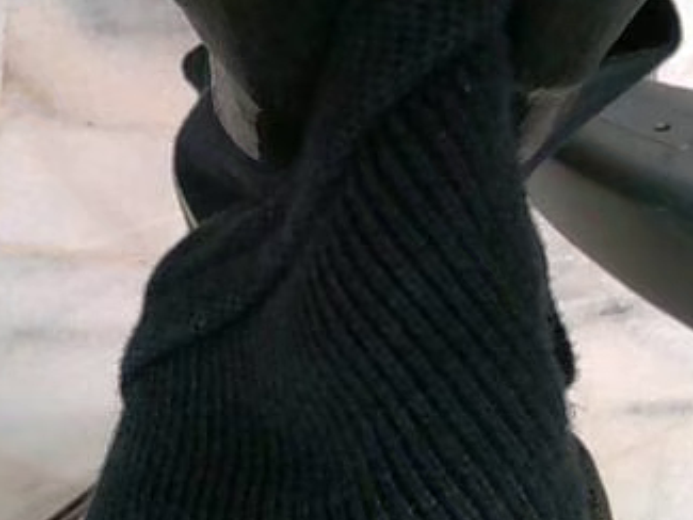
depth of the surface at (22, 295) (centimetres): 85.3
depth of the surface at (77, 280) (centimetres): 85.3
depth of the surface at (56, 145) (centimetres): 78.2
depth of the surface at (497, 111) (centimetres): 5.9
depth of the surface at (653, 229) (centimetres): 28.2
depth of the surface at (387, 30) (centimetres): 5.9
